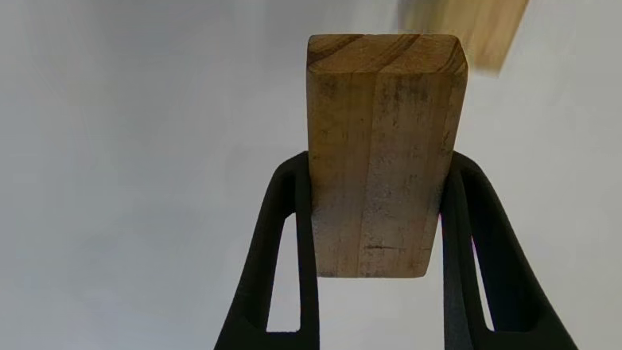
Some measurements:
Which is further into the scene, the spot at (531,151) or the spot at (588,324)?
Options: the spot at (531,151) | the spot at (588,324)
the spot at (588,324)
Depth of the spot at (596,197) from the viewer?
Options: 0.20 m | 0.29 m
0.29 m
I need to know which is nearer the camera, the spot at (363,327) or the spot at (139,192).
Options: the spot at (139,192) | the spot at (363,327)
the spot at (139,192)
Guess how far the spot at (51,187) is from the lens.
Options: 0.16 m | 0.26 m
0.26 m
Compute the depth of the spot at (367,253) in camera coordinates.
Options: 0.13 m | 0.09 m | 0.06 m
0.13 m
